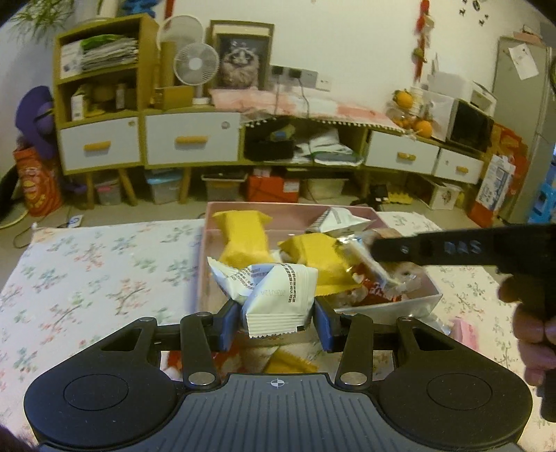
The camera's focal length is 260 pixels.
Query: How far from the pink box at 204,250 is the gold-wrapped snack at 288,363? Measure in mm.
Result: Approximately 138 mm.
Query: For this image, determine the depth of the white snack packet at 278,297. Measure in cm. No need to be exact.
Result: Close to 12 cm.
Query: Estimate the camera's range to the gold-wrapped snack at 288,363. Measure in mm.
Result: The camera is 201 mm from the gold-wrapped snack at 288,363.
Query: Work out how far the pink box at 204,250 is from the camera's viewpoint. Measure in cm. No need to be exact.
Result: That's 26 cm.
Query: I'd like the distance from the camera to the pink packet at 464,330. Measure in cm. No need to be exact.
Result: I'd estimate 22 cm.
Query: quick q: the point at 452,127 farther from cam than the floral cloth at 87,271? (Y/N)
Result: Y
